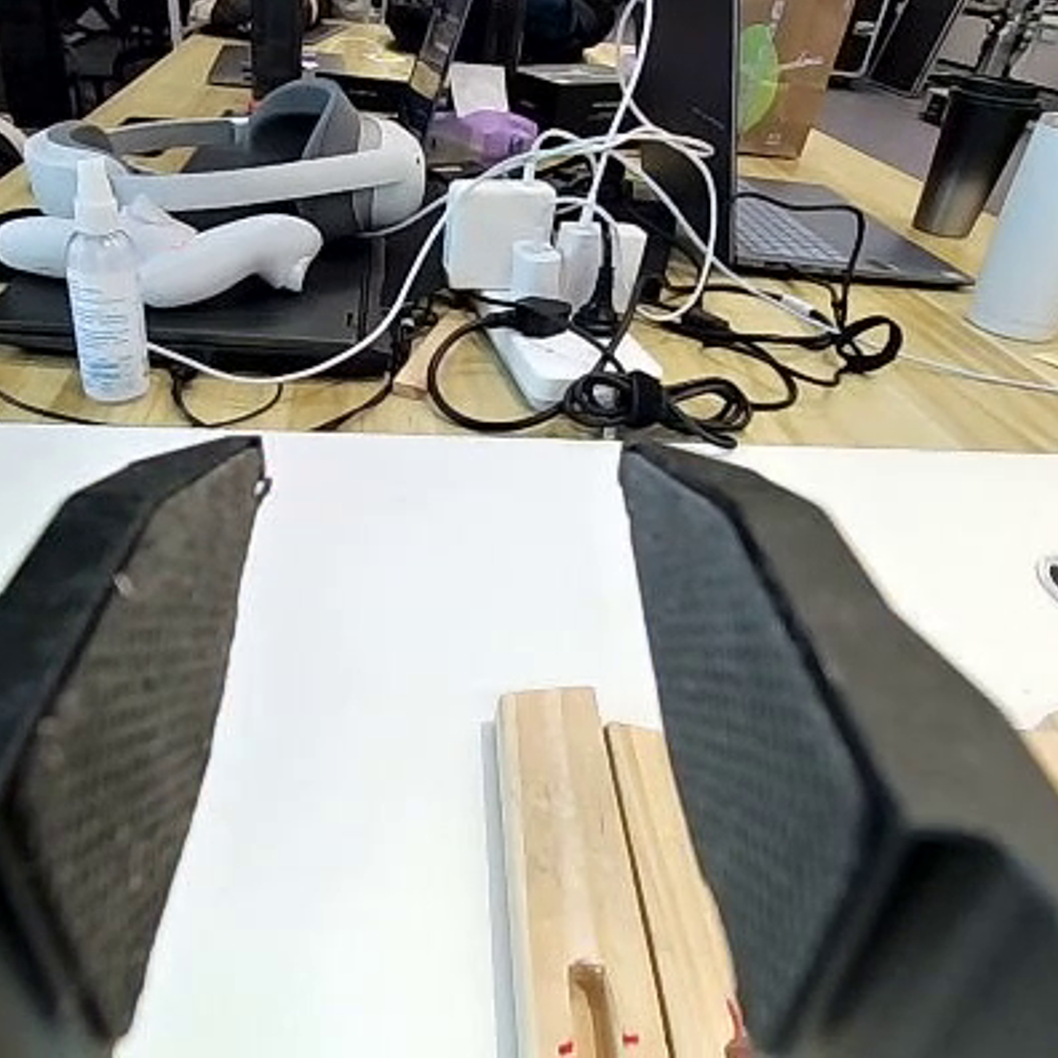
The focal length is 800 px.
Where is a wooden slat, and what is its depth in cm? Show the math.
Location: (575, 925)
Edges: (509, 881), (631, 871)
Size in the image = √((631 - 509)² + (881 - 871)²) = 122 px
Real size ≈ 3.5 cm
Distance = focal length · real size / size in the image = 800 · 3.5 / 122 = 23.0 cm
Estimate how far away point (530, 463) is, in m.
0.453
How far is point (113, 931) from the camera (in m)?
0.064
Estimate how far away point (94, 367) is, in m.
0.453
